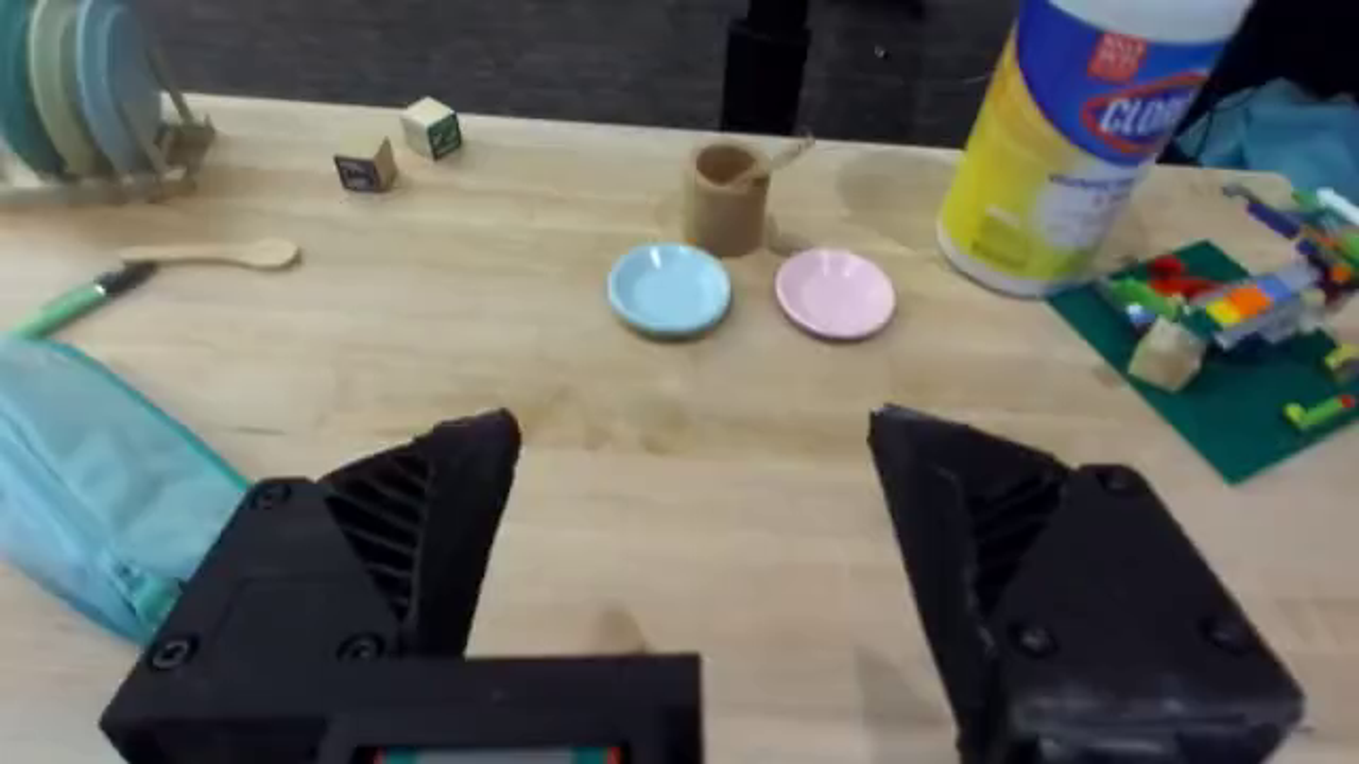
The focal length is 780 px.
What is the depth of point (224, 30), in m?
2.29
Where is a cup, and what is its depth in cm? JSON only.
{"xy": [725, 196], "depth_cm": 50.2}
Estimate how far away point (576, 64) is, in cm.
228.7
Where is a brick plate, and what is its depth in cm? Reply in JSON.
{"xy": [1243, 417], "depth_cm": 47.9}
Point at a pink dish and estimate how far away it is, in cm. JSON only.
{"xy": [835, 296], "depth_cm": 51.7}
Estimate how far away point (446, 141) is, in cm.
59.0
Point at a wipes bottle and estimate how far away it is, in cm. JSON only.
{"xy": [1073, 139], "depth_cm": 43.9}
